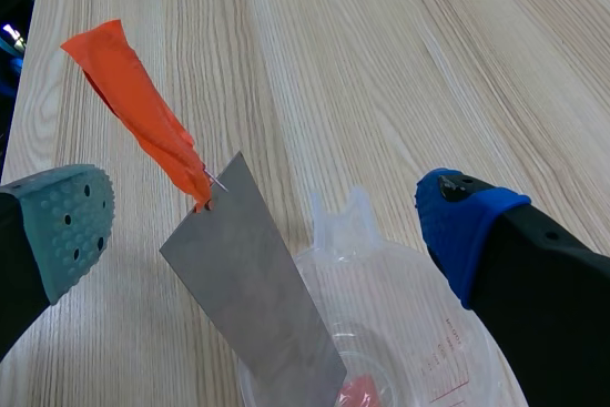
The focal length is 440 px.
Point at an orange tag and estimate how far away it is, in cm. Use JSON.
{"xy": [112, 67], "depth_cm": 11.0}
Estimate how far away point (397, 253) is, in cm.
26.8
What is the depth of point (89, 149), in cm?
31.7
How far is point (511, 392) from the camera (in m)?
0.224
